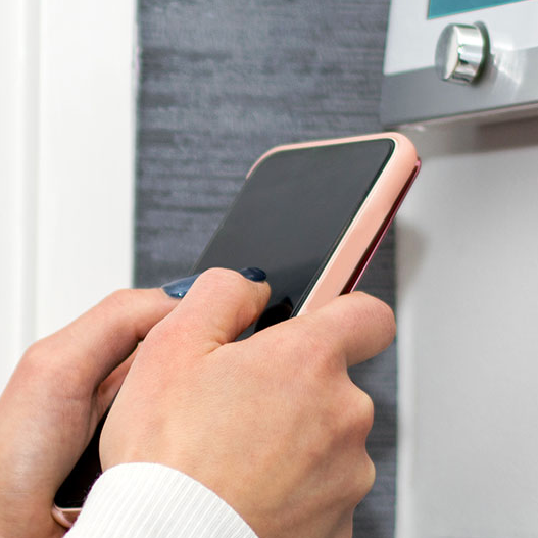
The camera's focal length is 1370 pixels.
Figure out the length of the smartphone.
around 0.159 meters

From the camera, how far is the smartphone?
around 0.428 meters

